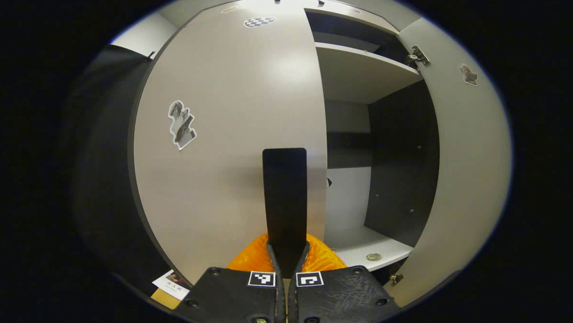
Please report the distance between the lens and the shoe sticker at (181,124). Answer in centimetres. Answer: around 14.0 cm
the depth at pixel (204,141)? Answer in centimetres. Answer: around 14.4 cm
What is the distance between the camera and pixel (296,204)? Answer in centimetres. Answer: around 10.5 cm
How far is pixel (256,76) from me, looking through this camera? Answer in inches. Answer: around 5.7 in
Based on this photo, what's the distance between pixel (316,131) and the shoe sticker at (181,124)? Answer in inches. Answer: around 5.9 in
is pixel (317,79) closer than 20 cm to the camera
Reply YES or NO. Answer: YES
